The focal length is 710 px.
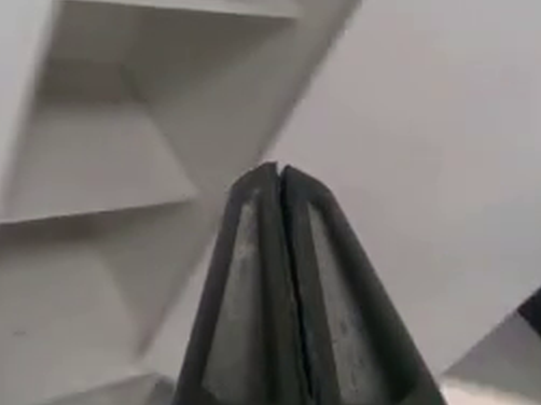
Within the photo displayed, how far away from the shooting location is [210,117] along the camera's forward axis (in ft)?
1.627

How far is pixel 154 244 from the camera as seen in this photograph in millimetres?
566

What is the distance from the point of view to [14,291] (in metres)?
0.558

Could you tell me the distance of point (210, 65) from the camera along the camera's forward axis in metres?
0.490

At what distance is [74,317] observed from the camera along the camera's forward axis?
0.572 m

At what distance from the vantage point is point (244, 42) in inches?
18.23

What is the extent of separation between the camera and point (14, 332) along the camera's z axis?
0.532m

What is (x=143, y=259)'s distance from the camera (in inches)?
22.97
